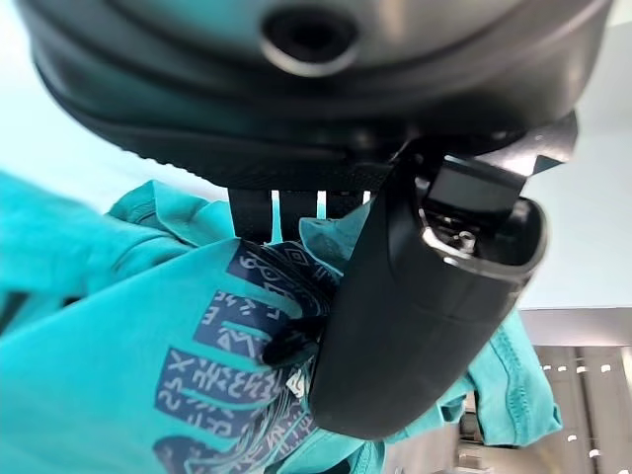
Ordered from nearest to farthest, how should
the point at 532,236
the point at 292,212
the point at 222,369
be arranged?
the point at 532,236 < the point at 222,369 < the point at 292,212

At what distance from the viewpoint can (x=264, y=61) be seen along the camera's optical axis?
43mm

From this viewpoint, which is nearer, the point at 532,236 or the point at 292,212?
the point at 532,236

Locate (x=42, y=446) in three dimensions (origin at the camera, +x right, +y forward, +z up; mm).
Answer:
(-76, 77, -53)

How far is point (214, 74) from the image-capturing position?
0.04 metres

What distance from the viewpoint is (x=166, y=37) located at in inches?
1.56

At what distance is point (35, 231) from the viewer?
0.386 ft

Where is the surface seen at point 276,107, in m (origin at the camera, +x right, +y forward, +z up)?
(-0.009, 0.050, 0.024)

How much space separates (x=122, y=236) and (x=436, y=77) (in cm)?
12.8

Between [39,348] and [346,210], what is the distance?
101 millimetres

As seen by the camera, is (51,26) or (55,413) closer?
(51,26)

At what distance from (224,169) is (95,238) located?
8.6cm

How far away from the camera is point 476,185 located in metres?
0.06

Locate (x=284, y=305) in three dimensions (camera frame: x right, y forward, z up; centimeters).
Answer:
(-1.4, 9.0, -1.7)

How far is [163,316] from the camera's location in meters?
0.09

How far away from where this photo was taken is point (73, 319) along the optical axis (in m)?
0.09

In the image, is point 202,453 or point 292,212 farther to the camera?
point 292,212

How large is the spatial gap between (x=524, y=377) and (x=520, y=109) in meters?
0.10

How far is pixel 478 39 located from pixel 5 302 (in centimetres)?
16.7

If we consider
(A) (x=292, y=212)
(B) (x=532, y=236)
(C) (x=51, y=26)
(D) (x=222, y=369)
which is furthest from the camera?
(A) (x=292, y=212)

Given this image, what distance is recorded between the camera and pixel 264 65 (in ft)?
0.14

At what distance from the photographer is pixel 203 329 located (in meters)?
0.09

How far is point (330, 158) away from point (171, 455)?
8.6 centimetres
